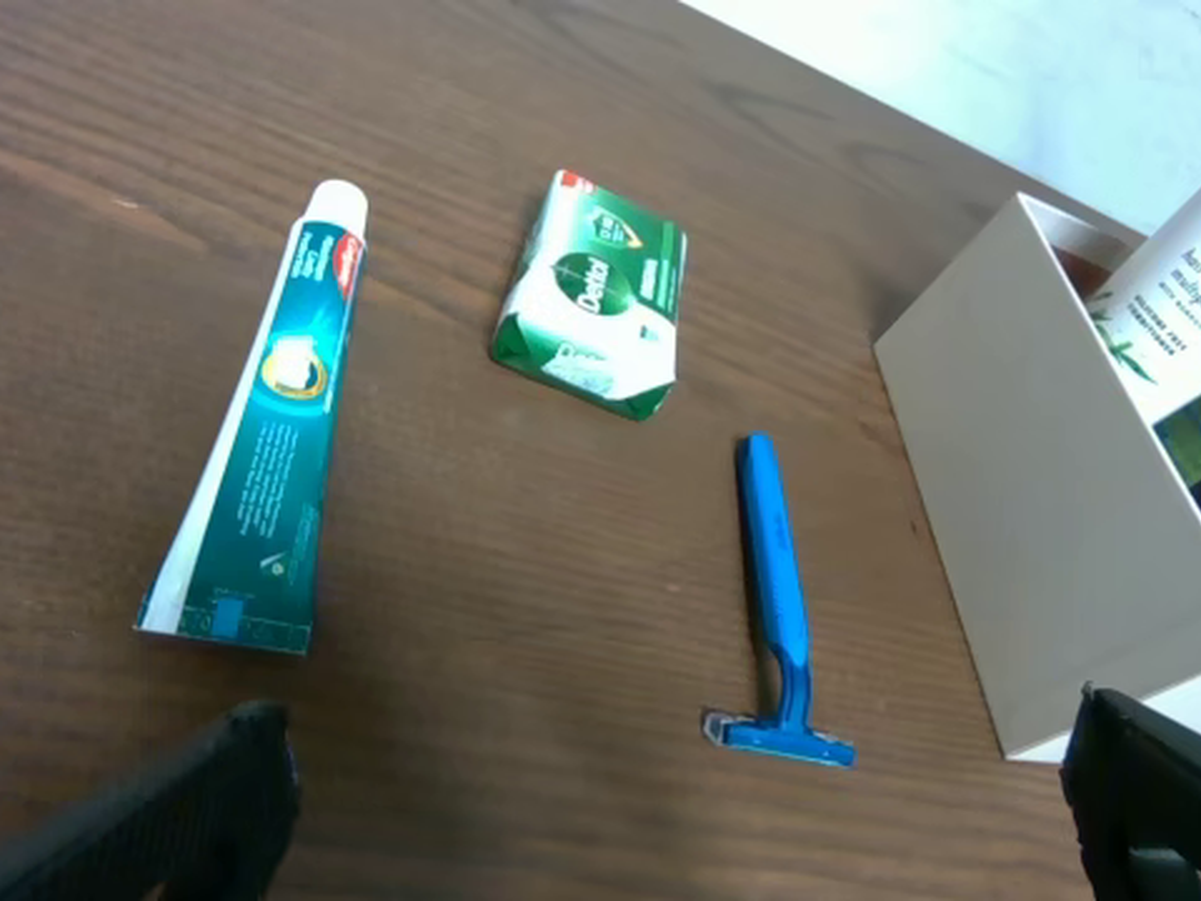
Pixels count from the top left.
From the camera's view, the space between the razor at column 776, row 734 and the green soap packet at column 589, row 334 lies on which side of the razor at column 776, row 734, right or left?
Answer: left
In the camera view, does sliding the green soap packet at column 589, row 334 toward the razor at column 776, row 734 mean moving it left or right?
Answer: right
